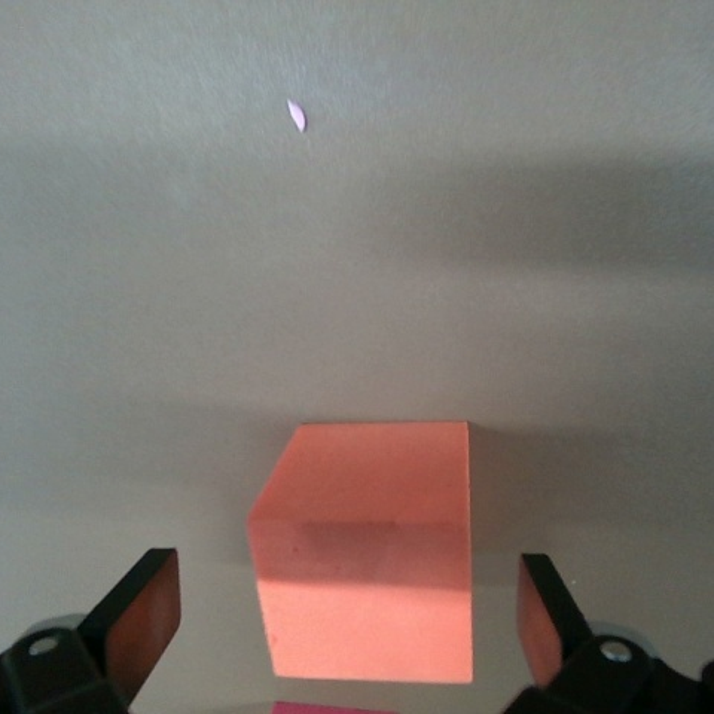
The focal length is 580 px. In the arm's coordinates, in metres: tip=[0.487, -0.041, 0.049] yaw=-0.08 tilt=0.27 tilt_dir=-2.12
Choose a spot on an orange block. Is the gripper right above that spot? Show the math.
Orange block: at (359, 519)
Where the gripper would land: (349, 581)
Gap right in the picture ≈ 0.005 m
Gap up in the picture ≈ 0.025 m
Picture right, in the arm's axes = (cos(yaw), sin(yaw)) = (cos(-0.08), sin(-0.08)) = (0.997, -0.080)
Picture up, in the arm's axes = (-sin(yaw), cos(yaw)) = (0.080, 0.997)
Move = gap right · picture right + gap up · picture up = 0.005 · (0.997, -0.080) + 0.025 · (0.080, 0.997) = (0.007, 0.025) m
New position = tip + move = (0.487, -0.041) + (0.007, 0.025) = (0.494, -0.016) m
Length of the move = √(0.007² + 0.025²) = 0.026 m
Lined up (within 0.02 m)? 0.026 ≥ 0.02, so no
